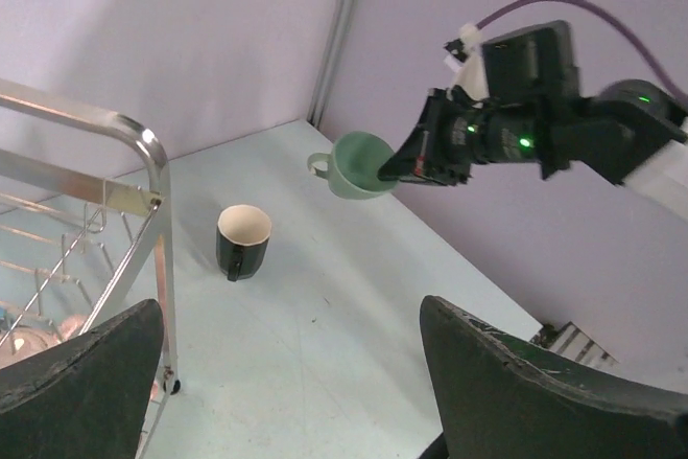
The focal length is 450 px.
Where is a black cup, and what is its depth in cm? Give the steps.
Location: (243, 222)
Opposite edges: (243, 205), (243, 278)
Apparent span = 278 - 205 = 73 px
Real span ~ 11.8 cm
Depth = focal length * real span / apparent span = 450 * 11.8 / 73 = 72.7 cm
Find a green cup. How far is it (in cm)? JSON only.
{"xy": [354, 161], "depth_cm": 56.3}
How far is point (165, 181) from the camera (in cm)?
34.5
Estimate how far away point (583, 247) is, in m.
0.77
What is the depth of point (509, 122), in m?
0.41
